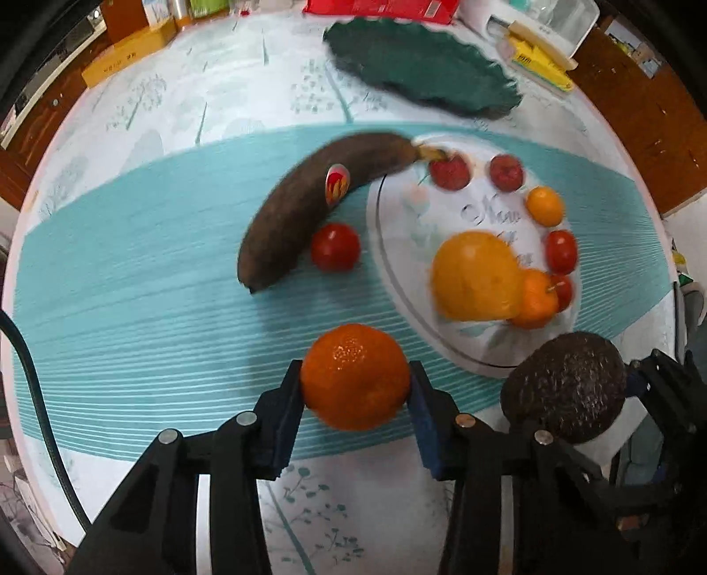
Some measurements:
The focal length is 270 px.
the spot at (292, 104) z distance from camera: 19 cm.
camera range to the spot at (236, 268): 15 cm.
the spot at (236, 268) to the spot at (370, 312) dist: 8 cm.
the spot at (580, 282) depth estimate: 18 cm.
the spot at (237, 337) depth from viewpoint: 14 cm.
range the spot at (237, 337) to the spot at (233, 282): 3 cm.
lens-to-spot at (233, 282) distance: 15 cm.
